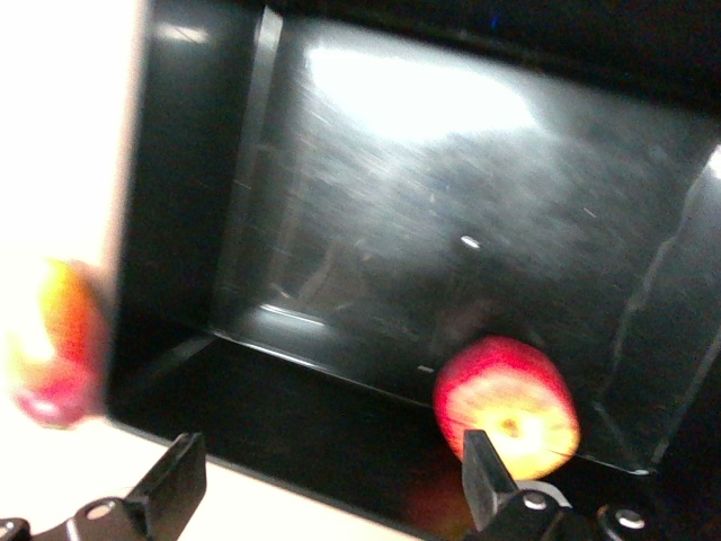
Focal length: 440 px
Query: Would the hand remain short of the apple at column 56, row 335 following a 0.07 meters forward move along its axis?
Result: yep
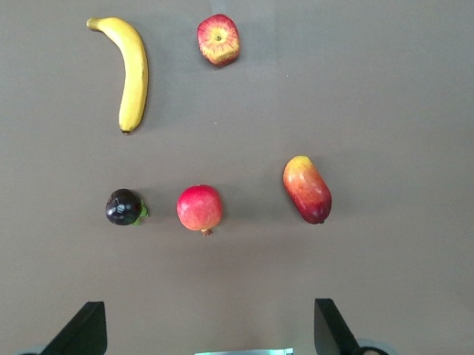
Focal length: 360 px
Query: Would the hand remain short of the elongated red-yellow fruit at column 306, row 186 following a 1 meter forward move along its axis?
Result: nope
